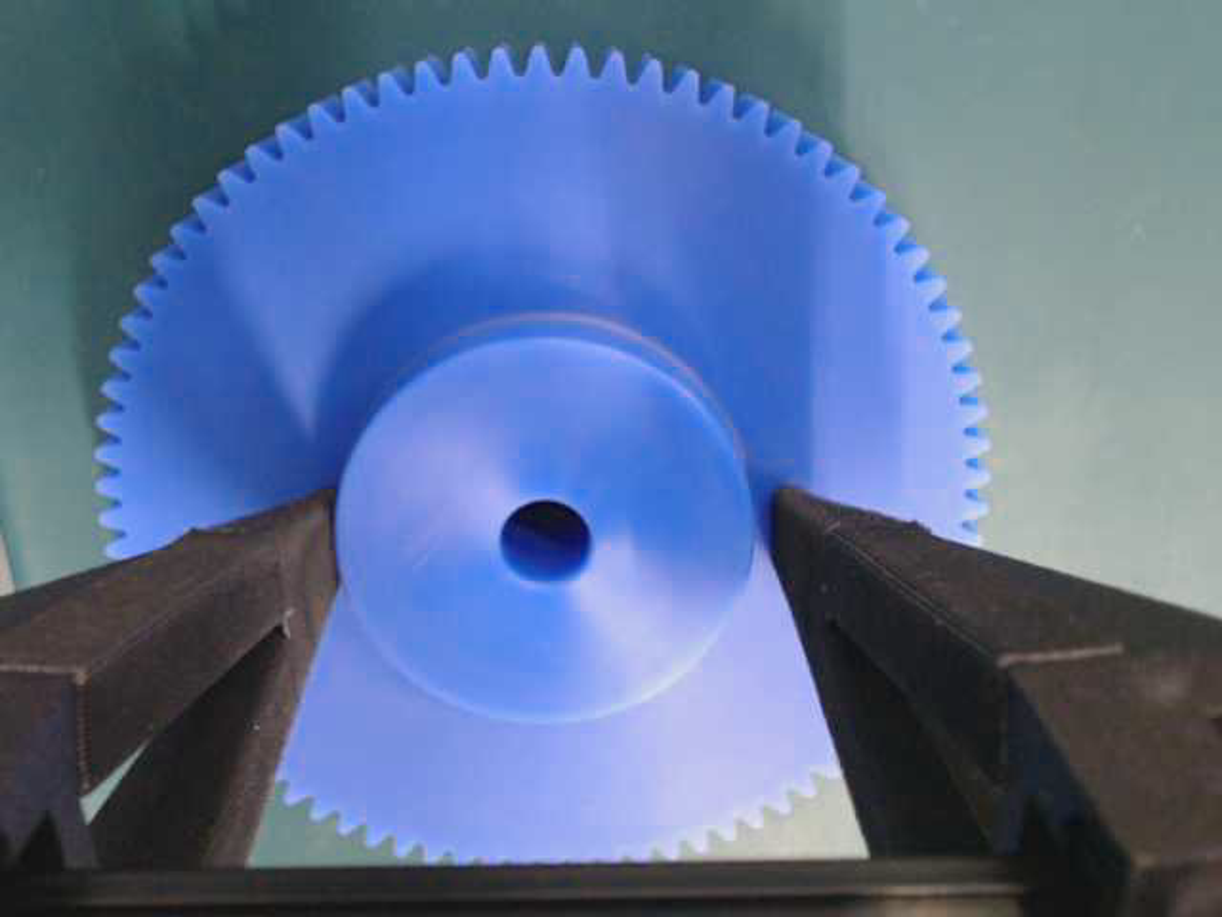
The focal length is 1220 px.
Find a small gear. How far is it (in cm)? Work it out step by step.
Position in the image: (545, 518)
Edges: (307, 111), (798, 788)
Span in pixels = sqrt((798 - 307)^2 + (788 - 111)^2) = 836 px
Actual span: about 12.0 cm
Depth = focal length * actual span / span in pixels = 1220 * 12.0 / 836 = 17.5 cm
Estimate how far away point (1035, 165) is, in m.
0.172
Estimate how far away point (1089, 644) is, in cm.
9.8
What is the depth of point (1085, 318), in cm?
18.0
